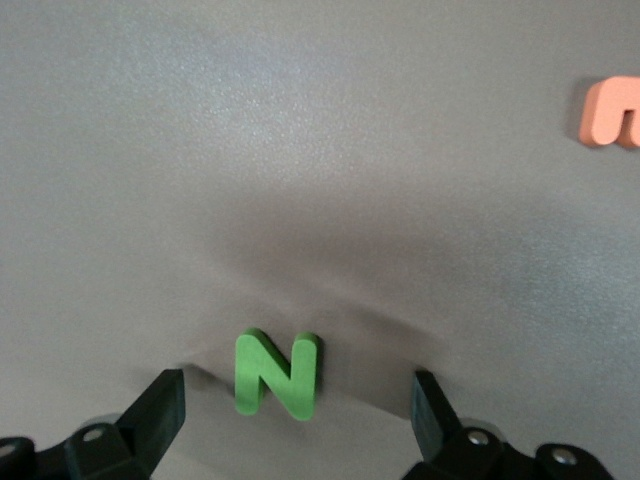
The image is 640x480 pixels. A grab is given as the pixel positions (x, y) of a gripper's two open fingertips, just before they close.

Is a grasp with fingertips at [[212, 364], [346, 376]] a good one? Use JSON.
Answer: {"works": true}

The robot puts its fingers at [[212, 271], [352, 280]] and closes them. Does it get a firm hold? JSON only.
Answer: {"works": false, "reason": "misses"}

